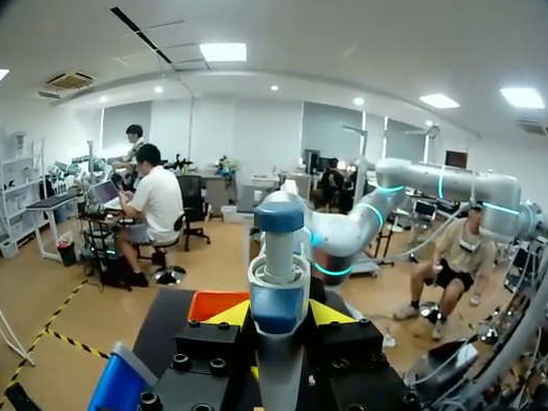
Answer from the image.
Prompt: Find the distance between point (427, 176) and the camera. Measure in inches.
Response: It's roughly 21.9 in from the lens.

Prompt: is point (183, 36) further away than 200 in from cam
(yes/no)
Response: No.

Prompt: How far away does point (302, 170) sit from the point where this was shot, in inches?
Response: Close to 213.2 in.

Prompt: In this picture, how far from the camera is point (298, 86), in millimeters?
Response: Its depth is about 3802 mm.

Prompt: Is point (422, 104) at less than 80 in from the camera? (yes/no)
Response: No.

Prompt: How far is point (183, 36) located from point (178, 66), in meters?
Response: They're about 1.115 m apart.

